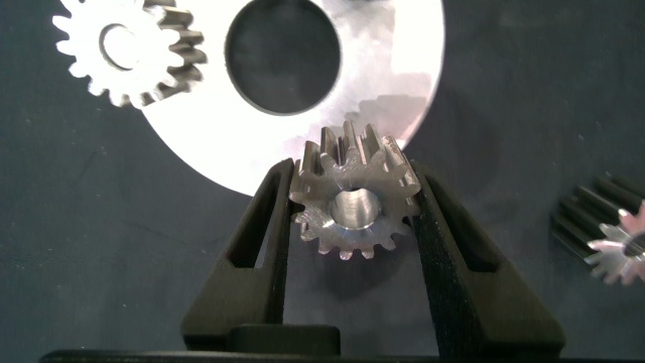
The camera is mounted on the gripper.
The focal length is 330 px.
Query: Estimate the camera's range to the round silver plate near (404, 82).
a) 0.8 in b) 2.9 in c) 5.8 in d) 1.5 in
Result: c
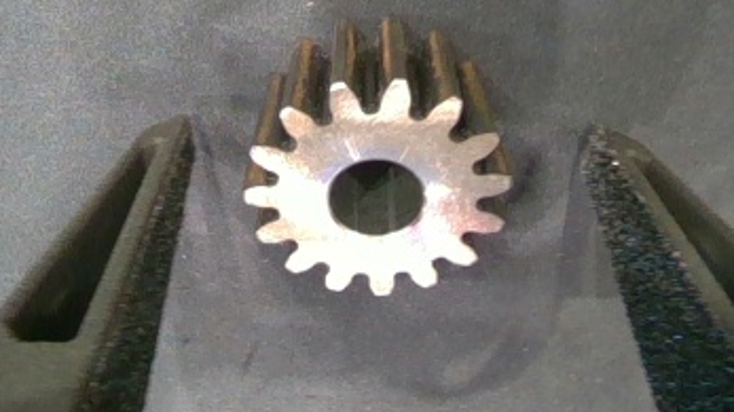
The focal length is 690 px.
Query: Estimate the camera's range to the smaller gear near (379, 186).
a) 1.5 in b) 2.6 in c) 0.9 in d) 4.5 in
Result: d
